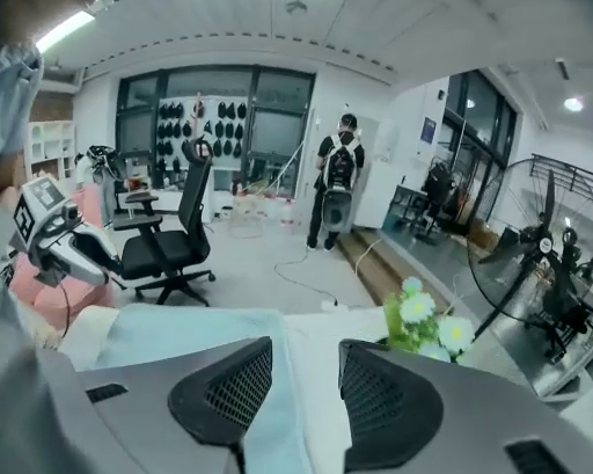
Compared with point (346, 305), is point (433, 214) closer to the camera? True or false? false
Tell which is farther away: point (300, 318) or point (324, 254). point (324, 254)
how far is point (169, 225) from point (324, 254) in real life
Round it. ~2.4 m
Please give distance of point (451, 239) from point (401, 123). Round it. ~2.7 m
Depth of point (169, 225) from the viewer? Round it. ~2.4 m
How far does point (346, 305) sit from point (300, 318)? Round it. ~1.2 m
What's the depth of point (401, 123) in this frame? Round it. ~2.4 m
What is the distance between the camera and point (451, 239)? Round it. ~3.1 m
